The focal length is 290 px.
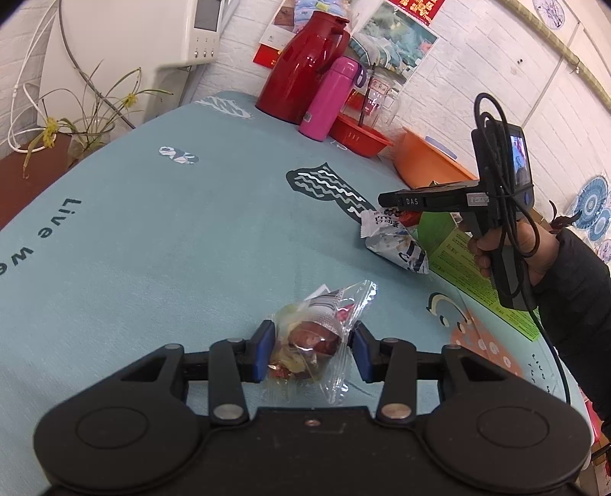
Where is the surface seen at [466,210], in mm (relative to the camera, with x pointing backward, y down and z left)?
(-231, -47, -140)

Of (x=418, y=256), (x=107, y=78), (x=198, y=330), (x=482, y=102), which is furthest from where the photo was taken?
(x=482, y=102)

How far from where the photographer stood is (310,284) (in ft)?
0.755

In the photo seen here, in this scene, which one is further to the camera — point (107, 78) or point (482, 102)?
point (482, 102)

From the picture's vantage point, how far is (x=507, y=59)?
22.08 inches

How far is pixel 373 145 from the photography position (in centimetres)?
63.7

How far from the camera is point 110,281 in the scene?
0.472ft

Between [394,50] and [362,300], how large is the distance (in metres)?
0.754

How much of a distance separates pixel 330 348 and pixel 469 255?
275mm

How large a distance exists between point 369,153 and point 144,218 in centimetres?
58.8

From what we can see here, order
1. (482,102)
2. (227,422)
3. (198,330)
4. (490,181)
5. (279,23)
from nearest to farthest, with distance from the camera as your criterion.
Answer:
(227,422), (198,330), (490,181), (279,23), (482,102)

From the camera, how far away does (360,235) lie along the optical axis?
1.084 feet

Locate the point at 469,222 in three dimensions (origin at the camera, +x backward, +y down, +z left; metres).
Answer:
(-0.253, -0.039, -0.157)

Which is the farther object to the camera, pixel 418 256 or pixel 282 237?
pixel 418 256

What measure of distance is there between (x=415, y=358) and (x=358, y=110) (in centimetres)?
72.5

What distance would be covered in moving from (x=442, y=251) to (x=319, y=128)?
0.381 m

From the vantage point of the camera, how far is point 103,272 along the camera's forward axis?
14.5cm

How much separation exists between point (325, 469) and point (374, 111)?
78.5cm

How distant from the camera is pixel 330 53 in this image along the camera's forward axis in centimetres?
52.0

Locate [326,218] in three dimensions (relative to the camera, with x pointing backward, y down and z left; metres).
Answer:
(-0.325, -0.049, -0.015)

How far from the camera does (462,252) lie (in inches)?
12.87

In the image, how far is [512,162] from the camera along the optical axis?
0.182 meters

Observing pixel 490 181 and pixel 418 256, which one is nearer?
pixel 490 181
